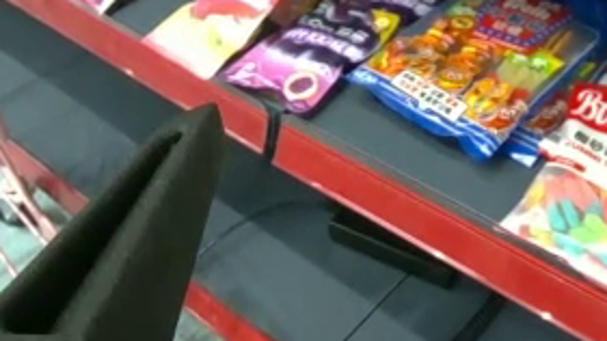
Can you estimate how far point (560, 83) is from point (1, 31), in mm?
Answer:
Just about 1307 mm.
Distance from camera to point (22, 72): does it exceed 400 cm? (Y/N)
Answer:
N.
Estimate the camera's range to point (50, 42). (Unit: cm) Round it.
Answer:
That's 153 cm.
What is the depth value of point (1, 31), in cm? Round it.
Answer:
Maybe 159 cm.
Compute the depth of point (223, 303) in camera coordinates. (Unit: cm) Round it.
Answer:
Looks like 105 cm.
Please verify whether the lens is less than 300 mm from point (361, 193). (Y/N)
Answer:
N.
